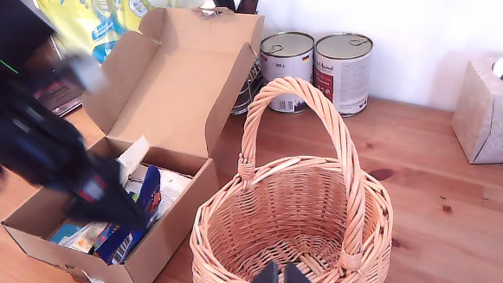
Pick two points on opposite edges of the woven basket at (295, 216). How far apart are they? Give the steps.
Actual size ≈ 19.6 cm
Opposite edges: (225, 185), (389, 266)
Size in pixels = √((389 − 225)² + (266 − 185)²) = 183 px
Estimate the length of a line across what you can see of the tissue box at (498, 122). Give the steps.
Actual size ≈ 16.8 cm
Opposite edges: (498, 54), (498, 163)
Size in pixels = 163 − 54 = 109 px
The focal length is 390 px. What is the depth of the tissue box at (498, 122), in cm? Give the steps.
Depth = focal length × actual size / size in pixels = 390 × 16.8 / 109 = 60.1 cm
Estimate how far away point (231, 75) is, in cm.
56.5
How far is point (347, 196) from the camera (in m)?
0.29
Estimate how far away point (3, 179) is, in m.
0.67
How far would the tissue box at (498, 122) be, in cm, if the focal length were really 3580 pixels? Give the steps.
Depth = focal length × actual size / size in pixels = 3580 × 16.8 / 109 = 551.8 cm
